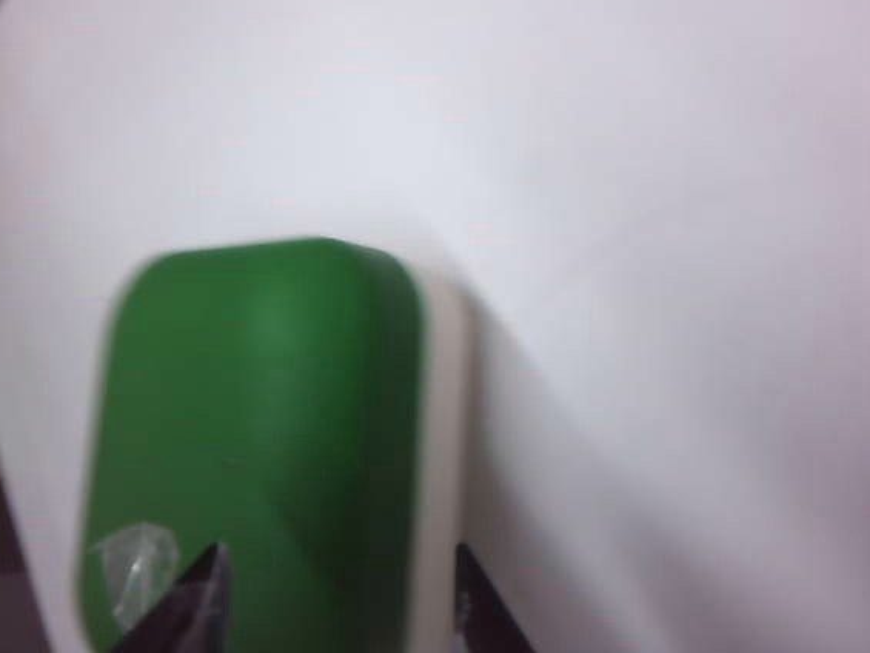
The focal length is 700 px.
From the end effector fingertips to the block located at x=257, y=408 it is 5.5 cm.
